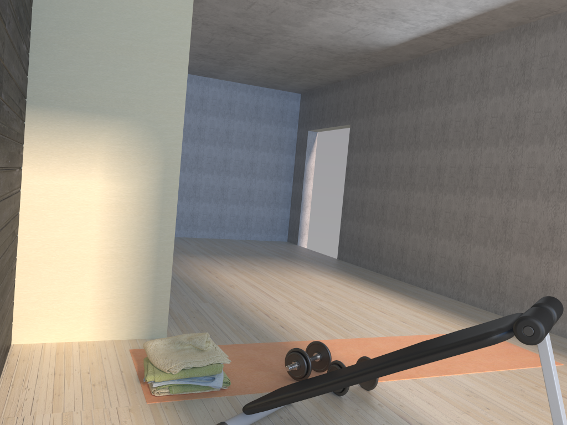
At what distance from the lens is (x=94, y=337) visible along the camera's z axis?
118 inches

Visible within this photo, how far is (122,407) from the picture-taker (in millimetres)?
2183

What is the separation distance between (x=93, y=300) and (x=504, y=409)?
2375mm

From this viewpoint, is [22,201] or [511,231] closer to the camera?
[22,201]

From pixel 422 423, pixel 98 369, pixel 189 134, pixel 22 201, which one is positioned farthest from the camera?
pixel 189 134

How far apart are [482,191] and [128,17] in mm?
3712

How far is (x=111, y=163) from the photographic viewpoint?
9.63ft

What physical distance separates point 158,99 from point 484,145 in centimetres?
344

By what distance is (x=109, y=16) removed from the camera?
9.39 feet

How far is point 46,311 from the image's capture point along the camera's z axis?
2863mm

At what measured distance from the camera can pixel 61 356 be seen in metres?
2.70

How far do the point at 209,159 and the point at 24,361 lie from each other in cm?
618

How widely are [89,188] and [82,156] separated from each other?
192 millimetres

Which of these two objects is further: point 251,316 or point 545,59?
point 545,59

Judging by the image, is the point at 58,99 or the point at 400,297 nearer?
the point at 58,99

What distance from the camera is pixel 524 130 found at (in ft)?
15.0

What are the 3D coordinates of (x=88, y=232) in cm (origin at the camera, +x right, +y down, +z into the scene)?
(-116, 12, 292)

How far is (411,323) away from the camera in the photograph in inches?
161

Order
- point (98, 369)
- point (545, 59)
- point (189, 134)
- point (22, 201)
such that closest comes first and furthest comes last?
point (98, 369), point (22, 201), point (545, 59), point (189, 134)

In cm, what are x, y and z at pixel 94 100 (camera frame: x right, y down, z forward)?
(-110, -65, 287)

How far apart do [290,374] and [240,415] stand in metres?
0.61

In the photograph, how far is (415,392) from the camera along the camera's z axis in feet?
8.70

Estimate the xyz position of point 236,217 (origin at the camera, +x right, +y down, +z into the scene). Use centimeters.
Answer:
(-85, 8, 881)
